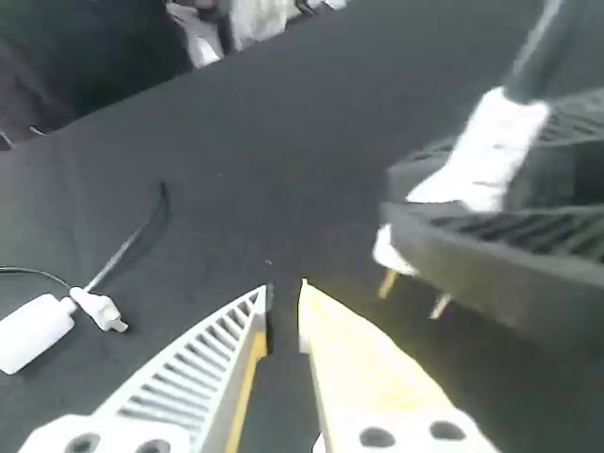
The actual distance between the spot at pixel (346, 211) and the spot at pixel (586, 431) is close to 19 cm.
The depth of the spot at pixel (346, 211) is 32 cm.
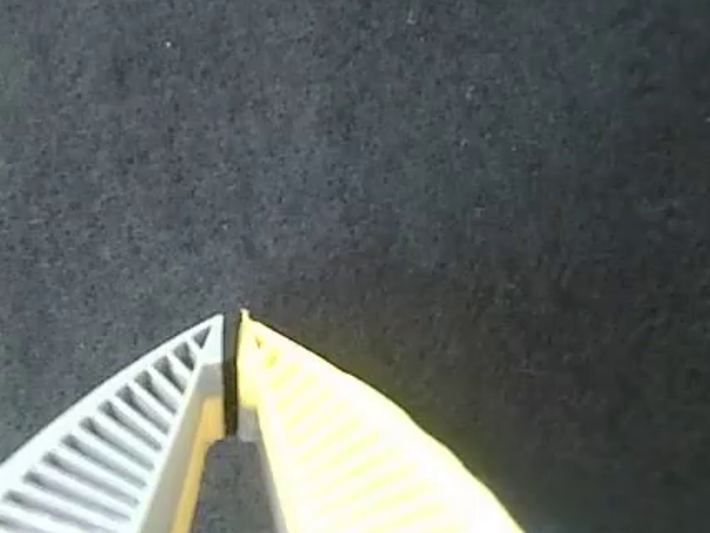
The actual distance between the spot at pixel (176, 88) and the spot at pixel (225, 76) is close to 1 cm.
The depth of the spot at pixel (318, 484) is 9 cm.
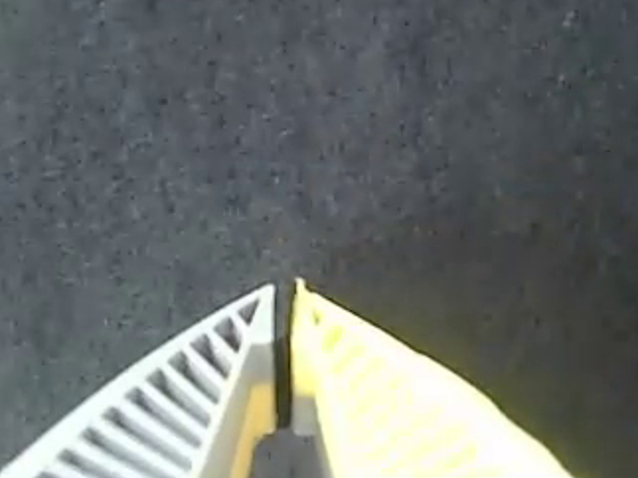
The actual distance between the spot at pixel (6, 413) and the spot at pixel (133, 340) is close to 3 cm.
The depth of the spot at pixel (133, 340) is 16 cm.
